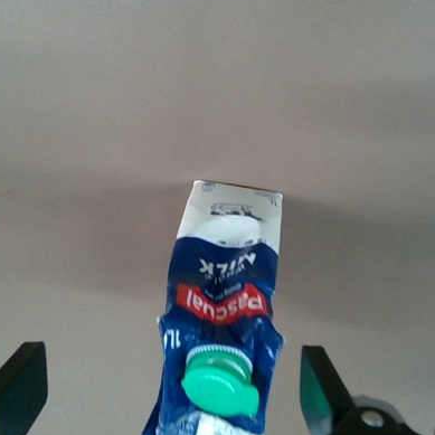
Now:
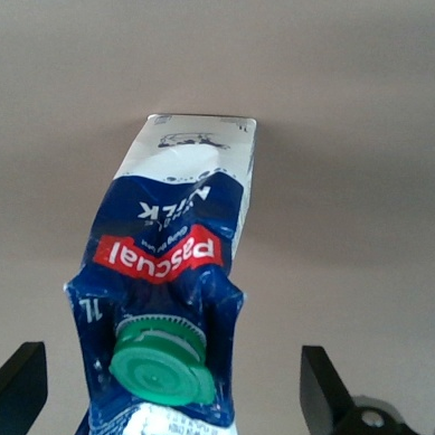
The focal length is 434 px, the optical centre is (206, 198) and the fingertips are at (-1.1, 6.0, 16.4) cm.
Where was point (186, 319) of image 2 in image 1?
[242, 353]
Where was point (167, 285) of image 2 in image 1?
[226, 326]
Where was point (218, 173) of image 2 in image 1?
[260, 243]
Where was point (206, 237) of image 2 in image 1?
[256, 293]
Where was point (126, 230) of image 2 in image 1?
[193, 281]
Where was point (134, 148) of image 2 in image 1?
[189, 211]
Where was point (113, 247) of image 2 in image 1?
[188, 294]
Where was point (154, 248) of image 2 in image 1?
[213, 297]
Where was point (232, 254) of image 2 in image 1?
[271, 307]
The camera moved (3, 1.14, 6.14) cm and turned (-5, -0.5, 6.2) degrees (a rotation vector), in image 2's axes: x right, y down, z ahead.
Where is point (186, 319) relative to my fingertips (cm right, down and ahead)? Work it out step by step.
Same point in image 1: (242, 353)
Lens distortion: small
Corrected for the turn = (242, 353) rotated by (5, 0.5, -6.2) degrees = (259, 307)
Disparity in x = 259 - 186 = 73 px
Pixels from centre = 259 - 206 = 53 px
Depth = (focal length × move right - pixels from centre × move ahead) / disparity = (434 × 3 - 53 × 6.14) / 73 = (1302 - 325.42) / 73 = 976.58 / 73 = 13.4 cm
Right of the camera = (x - centre x) × depth / focal length = (186 - 206) × 13.4 / 434 = -0.6 cm
Down from the camera = (y - centre y) × depth / focal length = (319 - 198) × 13.4 / 434 = 3.7 cm
From the fingertips = (right, down, depth) - fingertips = (-0.6, 3.7, 13.4) - (-1.1, 6.0, 16.4) = (0.5, -2.3, -3.0) cm
Between the fingers? no
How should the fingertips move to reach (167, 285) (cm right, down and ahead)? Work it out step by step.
Same point in image 1: (226, 326)
Lens distortion: small
Corrected for the turn = (226, 326) rotated by (5, 0.5, -6.2) degrees = (241, 283)
Disparity in x = 241 - 167 = 74 px
Pixels from centre = 241 - 206 = 35 px
Depth = (focal length × move right - pixels from centre × move ahead) / disparity = (434 × 3 - 35 × 6.14) / 74 = (1302 - 214.9) / 74 = 1087.1 / 74 = 14.7 cm
Right of the camera = (x - centre x) × depth / focal length = (167 - 206) × 14.7 / 434 = -1.3 cm
Down from the camera = (y - centre y) × depth / focal length = (285 - 198) × 14.7 / 434 = 2.9 cm
From the fingertips = (right, down, depth) - fingertips = (-1.3, 2.9, 14.7) - (-1.1, 6.0, 16.4) = (-0.2, -3.1, -1.7) cm
Between the fingers? no
